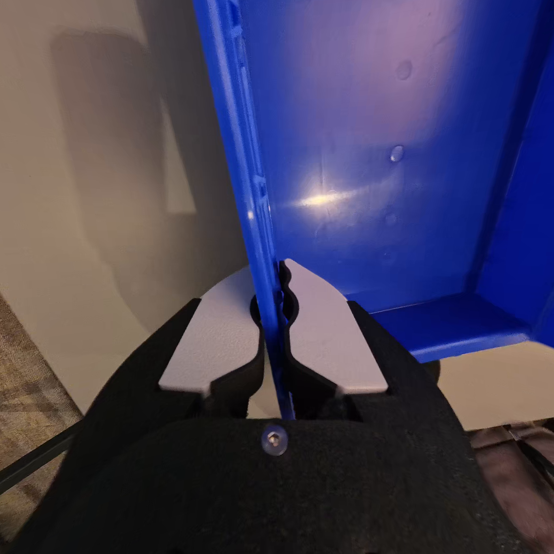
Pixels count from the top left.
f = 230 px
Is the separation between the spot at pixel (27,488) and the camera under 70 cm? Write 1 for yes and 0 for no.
0
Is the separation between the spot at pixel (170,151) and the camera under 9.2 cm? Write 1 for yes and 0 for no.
0
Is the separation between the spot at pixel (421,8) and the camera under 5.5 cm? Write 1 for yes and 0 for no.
0
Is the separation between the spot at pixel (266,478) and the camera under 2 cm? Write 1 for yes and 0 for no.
0
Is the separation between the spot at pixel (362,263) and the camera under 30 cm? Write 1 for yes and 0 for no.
1
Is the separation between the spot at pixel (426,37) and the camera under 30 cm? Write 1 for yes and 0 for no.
1
